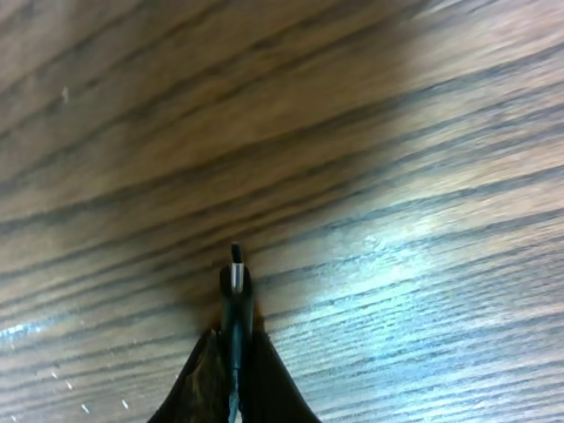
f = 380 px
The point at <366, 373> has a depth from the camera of 107 millimeters.
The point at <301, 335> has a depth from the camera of 100 millimeters.
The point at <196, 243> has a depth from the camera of 85 millimeters.
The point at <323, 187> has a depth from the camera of 81 millimeters.
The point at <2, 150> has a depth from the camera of 73 millimeters.
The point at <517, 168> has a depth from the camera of 81 millimeters.
